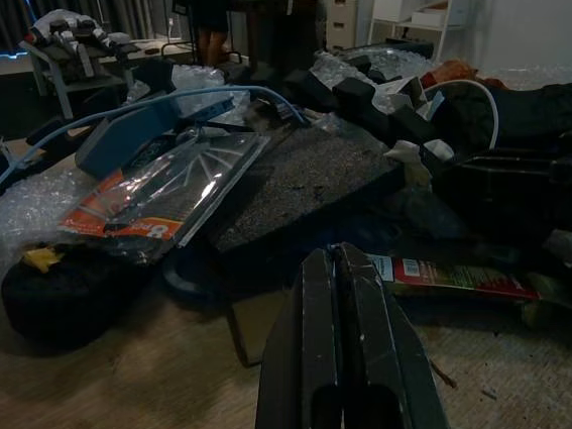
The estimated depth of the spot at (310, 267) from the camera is 9.2 cm.
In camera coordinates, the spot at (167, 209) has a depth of 25.4 cm.
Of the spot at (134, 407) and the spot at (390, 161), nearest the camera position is the spot at (134, 407).
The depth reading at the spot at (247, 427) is 20.2 cm.
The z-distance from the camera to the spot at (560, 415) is 20.1 cm.
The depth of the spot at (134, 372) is 23.0 cm.
